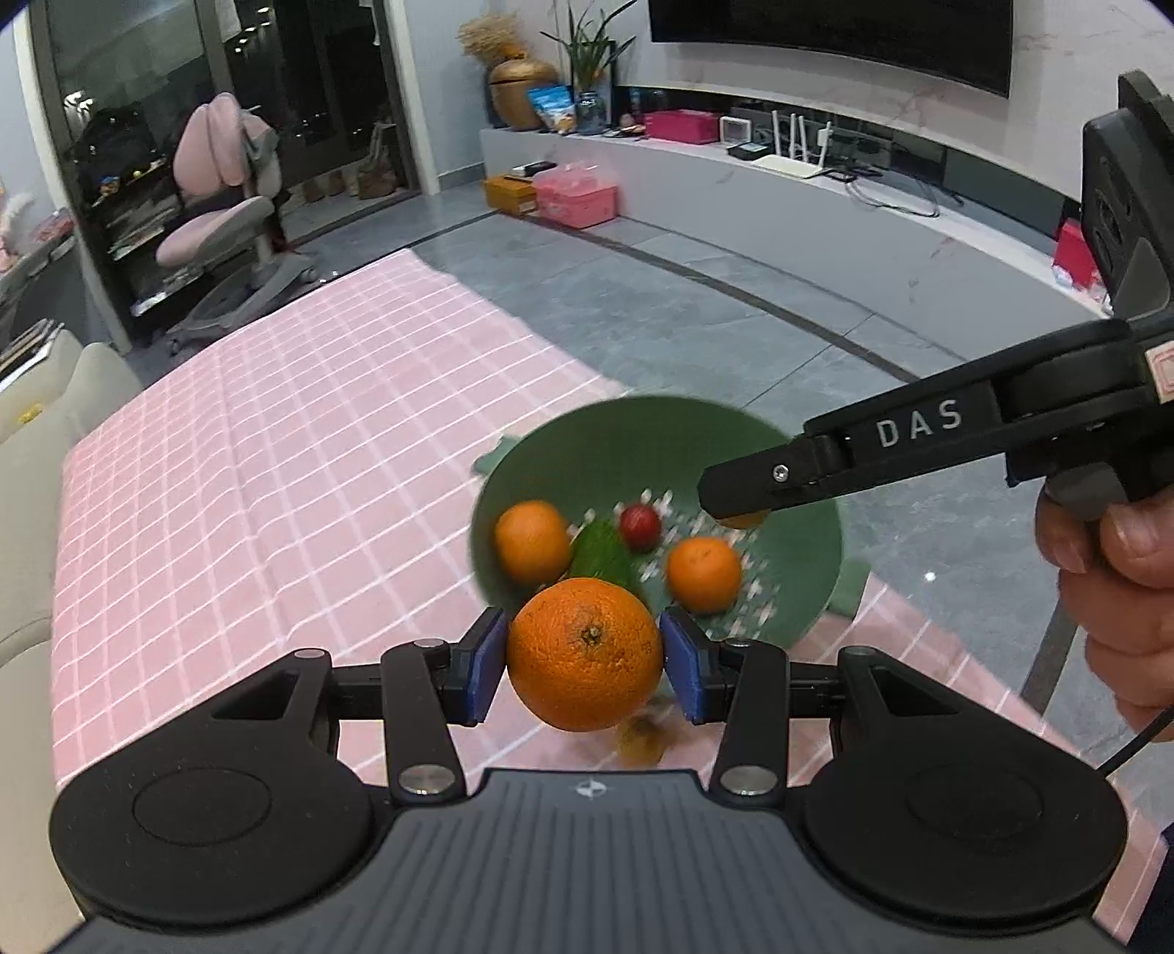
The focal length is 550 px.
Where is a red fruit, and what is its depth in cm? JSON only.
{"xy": [640, 525], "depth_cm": 33.6}
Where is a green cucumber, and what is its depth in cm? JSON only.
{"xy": [604, 552], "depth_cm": 28.3}
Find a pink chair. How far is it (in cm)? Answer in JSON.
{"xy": [221, 213], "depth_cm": 145.2}
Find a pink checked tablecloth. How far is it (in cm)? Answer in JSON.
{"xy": [257, 456], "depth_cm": 46.6}
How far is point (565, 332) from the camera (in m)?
1.33
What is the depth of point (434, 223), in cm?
211.1
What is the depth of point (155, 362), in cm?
164.5
